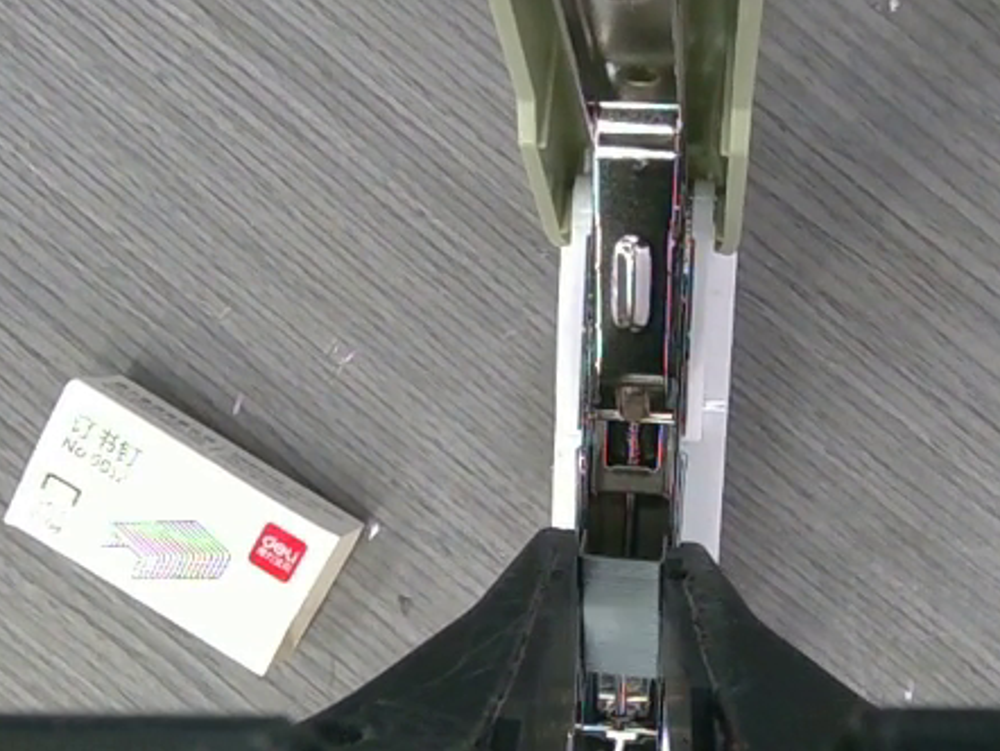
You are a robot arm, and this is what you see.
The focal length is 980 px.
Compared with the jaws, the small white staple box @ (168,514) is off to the left.
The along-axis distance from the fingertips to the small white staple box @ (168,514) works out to 1.7 centimetres.
